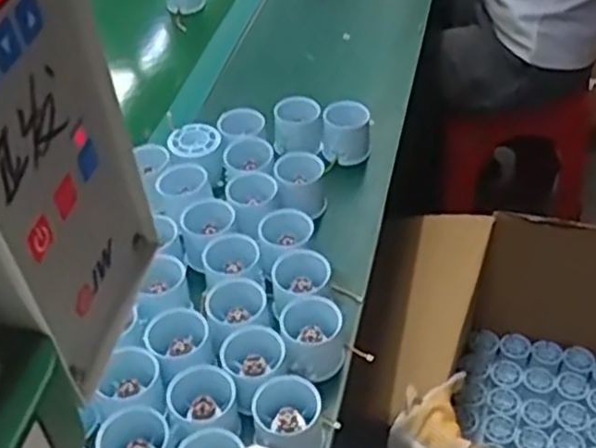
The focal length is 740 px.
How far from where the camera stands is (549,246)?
1234 mm

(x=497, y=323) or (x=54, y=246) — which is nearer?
(x=54, y=246)

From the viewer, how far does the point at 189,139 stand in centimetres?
81.4

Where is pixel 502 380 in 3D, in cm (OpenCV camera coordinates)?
(37.6, 28.9, 134.4)

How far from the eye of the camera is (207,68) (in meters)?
1.102

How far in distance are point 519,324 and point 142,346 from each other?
958 millimetres

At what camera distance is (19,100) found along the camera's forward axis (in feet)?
0.708

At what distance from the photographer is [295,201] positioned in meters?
0.761

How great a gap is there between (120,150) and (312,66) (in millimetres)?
806

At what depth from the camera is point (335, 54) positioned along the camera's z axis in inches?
41.99

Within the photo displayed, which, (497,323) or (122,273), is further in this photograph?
(497,323)

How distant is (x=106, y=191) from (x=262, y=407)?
0.350 metres

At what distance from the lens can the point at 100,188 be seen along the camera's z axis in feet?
0.898

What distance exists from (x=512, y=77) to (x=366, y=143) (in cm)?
66.5

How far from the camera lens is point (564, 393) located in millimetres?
1320

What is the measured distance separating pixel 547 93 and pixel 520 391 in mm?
609

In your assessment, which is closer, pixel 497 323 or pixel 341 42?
pixel 341 42

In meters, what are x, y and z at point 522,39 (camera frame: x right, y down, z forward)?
(0.435, -0.358, 1.414)

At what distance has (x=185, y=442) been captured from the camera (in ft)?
1.798

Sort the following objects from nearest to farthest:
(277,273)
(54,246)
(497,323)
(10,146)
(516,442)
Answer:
(10,146)
(54,246)
(277,273)
(516,442)
(497,323)

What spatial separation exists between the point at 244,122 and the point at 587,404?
855 mm

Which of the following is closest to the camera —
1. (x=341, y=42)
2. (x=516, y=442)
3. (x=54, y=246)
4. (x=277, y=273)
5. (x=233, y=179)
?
(x=54, y=246)

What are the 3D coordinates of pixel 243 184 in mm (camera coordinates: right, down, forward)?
(-55, -40, 755)
